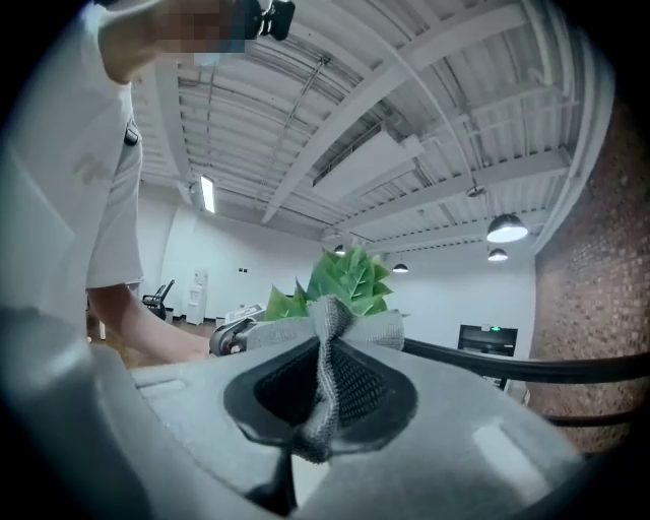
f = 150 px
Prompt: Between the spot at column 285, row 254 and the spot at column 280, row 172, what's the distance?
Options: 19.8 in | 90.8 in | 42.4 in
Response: 90.8 in

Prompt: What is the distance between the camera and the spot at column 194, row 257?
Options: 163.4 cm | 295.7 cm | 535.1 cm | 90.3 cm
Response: 295.7 cm

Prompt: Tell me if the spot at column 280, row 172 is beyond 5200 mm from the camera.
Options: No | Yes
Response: No

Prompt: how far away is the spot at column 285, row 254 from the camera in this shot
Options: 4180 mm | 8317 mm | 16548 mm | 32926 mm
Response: 4180 mm

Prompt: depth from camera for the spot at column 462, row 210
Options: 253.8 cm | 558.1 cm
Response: 253.8 cm

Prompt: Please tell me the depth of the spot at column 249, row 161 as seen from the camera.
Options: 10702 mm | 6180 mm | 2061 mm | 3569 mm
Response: 2061 mm

